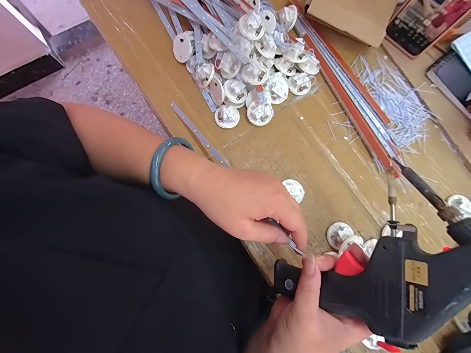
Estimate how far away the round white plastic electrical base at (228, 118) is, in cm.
34.2
